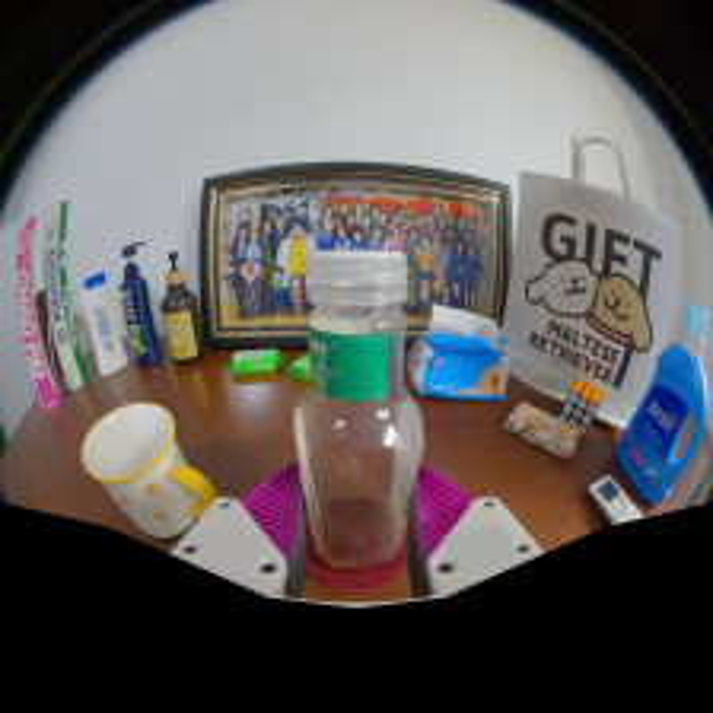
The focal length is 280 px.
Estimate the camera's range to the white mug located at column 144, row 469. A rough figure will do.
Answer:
13 cm
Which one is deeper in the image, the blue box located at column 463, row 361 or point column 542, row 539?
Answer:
The blue box located at column 463, row 361
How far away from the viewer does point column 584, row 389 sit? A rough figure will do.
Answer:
28 cm
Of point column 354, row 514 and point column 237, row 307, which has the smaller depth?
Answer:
Point column 354, row 514
